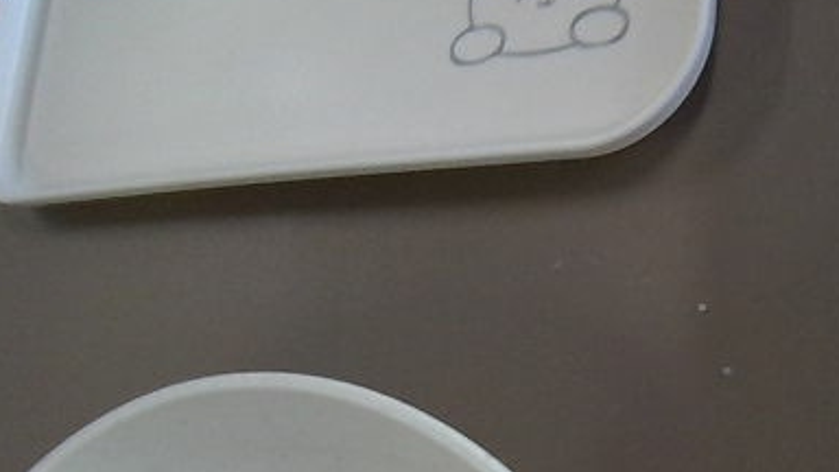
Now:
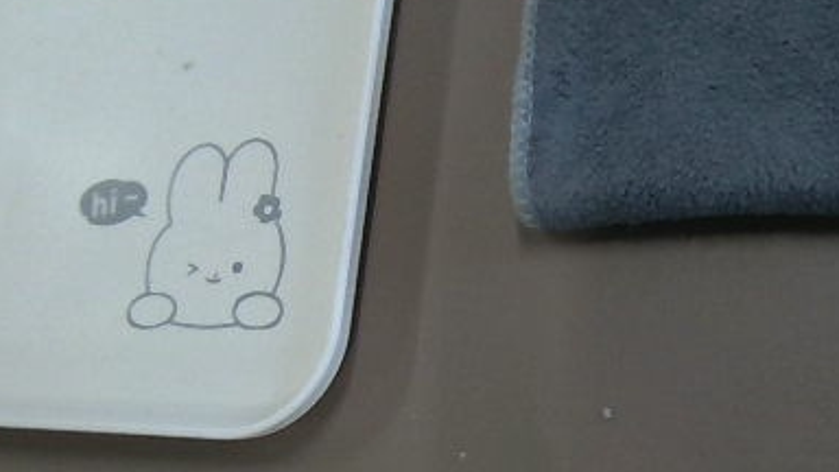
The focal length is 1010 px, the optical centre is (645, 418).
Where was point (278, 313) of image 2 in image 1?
[623, 25]
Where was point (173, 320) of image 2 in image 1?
[503, 50]
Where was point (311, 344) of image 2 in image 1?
[665, 49]
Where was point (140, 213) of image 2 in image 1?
out of view
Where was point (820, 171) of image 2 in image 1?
out of view
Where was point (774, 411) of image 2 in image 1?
out of view
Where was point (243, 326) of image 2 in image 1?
[583, 45]
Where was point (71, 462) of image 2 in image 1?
[394, 213]
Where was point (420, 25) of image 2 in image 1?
out of view
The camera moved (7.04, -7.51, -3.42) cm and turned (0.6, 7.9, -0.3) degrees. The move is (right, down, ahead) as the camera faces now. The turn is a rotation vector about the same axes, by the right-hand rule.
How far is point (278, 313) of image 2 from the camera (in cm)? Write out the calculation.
In image 1: (623, 25)
Lens distortion: small
Corrected for the turn = (623, 25) rotated by (-0.6, -7.9, 0.3) degrees = (485, 32)
Parallax in y = 32 - 313 = -281 px
Pixels from centre = 32 - 418 = -386 px
Depth = (focal length * move down - pixels from centre * move ahead) / parallax = (1010 * (-7.51) - (-386) * (-3.42)) / (-281) = (-7585.1 - 1320.12) / (-281) = -8905.22 / (-281) = 31.7 cm
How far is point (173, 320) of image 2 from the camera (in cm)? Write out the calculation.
In image 1: (503, 50)
Lens distortion: small
Corrected for the turn = (503, 50) rotated by (-0.6, -7.9, 0.3) degrees = (360, 50)
Parallax in y = 50 - 320 = -270 px
Pixels from centre = 50 - 418 = -368 px
Depth = (focal length * move down - pixels from centre * move ahead) / parallax = (1010 * (-7.51) - (-368) * (-3.42)) / (-270) = (-7585.1 - 1258.56) / (-270) = -8843.66 / (-270) = 32.8 cm
